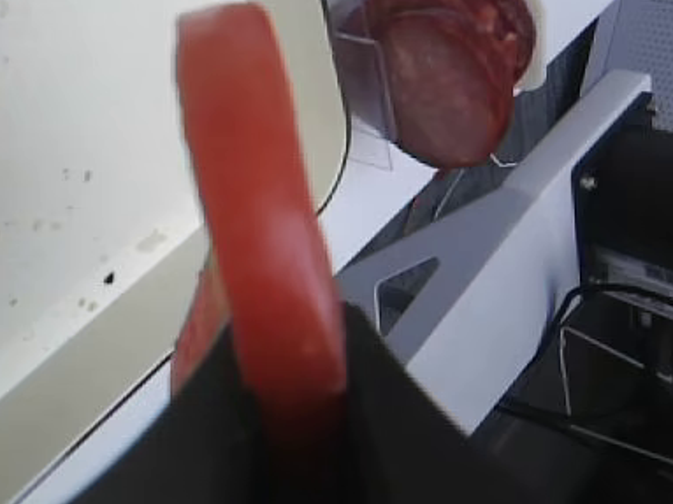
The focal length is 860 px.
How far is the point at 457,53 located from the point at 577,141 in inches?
8.23

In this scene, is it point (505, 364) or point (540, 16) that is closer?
point (540, 16)

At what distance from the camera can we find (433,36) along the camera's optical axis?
0.253 metres

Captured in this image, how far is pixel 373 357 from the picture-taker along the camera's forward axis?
101 millimetres

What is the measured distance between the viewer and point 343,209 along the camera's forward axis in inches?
13.35

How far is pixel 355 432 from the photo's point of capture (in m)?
0.086

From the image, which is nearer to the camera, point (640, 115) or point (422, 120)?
point (422, 120)

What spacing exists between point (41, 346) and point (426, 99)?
137 mm

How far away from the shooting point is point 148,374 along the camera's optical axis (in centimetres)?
24.8

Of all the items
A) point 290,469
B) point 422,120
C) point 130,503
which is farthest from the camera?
point 422,120

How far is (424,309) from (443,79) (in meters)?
0.219

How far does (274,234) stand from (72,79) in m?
0.157

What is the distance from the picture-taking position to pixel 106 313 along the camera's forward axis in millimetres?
258

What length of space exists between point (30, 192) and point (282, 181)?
6.26 inches

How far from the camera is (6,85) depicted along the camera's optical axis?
0.207m

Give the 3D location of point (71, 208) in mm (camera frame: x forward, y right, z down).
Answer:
(236, -74, -12)

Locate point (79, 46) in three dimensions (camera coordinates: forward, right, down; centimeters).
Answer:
(21.9, -6.7, -5.4)

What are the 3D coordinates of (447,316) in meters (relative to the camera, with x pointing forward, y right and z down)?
(0.458, 0.057, 0.033)

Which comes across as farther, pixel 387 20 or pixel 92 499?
pixel 387 20

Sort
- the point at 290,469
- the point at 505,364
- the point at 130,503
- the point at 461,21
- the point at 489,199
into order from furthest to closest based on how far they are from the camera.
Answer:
the point at 505,364 > the point at 489,199 > the point at 461,21 > the point at 290,469 > the point at 130,503

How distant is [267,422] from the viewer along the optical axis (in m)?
0.093

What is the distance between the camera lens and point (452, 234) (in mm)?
456
